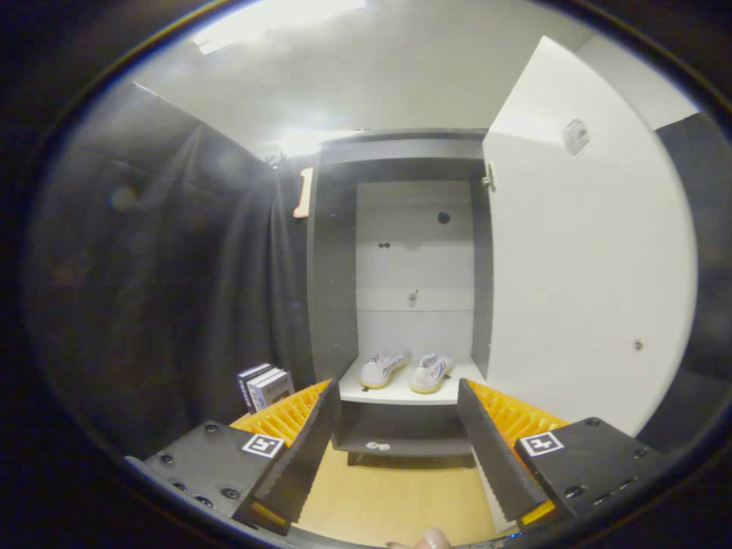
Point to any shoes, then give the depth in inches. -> (428, 375), 19.1 inches
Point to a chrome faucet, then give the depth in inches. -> I can't spot any chrome faucet.
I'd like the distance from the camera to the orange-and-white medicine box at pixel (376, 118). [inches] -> I can't find the orange-and-white medicine box in this picture.
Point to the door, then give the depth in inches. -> (582, 289), 6.8 inches
